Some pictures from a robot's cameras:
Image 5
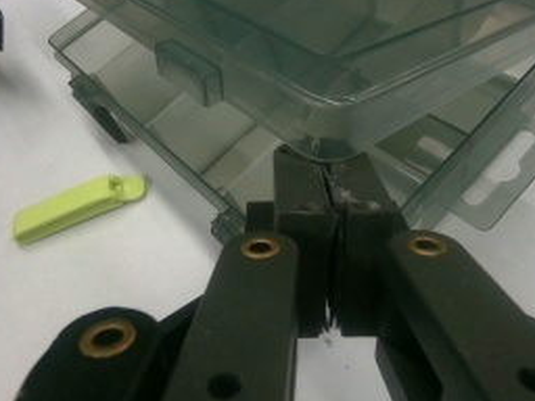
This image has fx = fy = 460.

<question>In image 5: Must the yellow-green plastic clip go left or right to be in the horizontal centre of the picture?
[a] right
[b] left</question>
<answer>[a]</answer>
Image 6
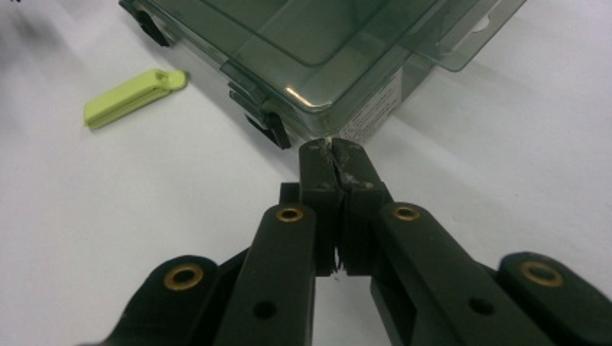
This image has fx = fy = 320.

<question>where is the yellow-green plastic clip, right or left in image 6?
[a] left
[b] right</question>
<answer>[a]</answer>
